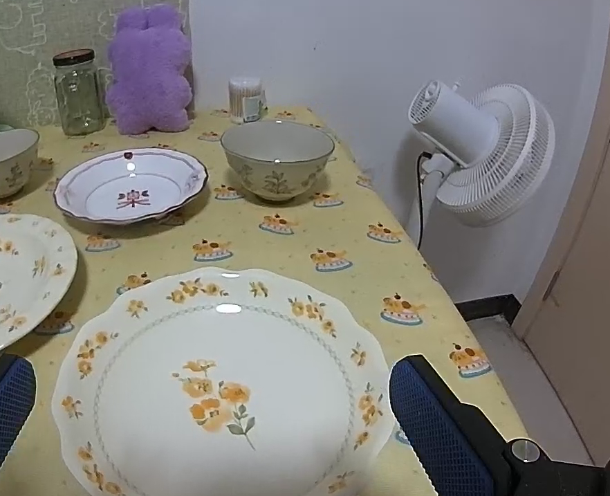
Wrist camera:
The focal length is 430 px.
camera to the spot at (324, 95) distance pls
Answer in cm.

Somewhere near 80.4 centimetres.

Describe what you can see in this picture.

Several flower-patterned plates and bowls sit on a covered table with a glass jar and a fuzzy plush toy at the back, and a fan stands beside the table.

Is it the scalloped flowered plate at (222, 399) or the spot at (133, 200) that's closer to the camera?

The scalloped flowered plate, it seems.

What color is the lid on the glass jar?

The lid on the jar is brown.

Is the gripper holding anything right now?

No, the gripper's jaws are open and it doesn't appear to be holding anything.

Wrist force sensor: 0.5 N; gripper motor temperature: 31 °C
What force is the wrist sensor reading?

The wrist force sensor reads 0.5 N.

